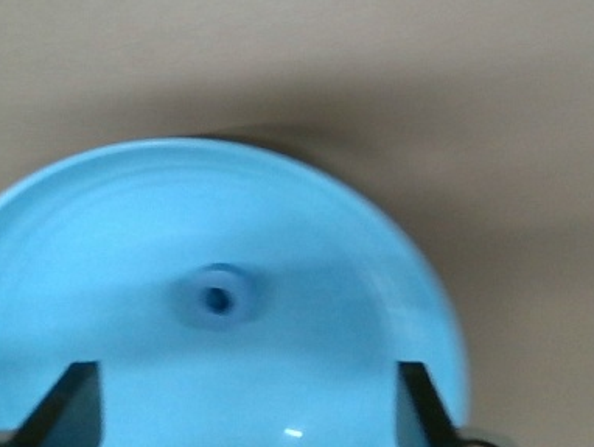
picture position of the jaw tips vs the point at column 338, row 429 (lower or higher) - higher
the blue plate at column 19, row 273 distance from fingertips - 0.105 meters
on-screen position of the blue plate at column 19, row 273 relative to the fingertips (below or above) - above
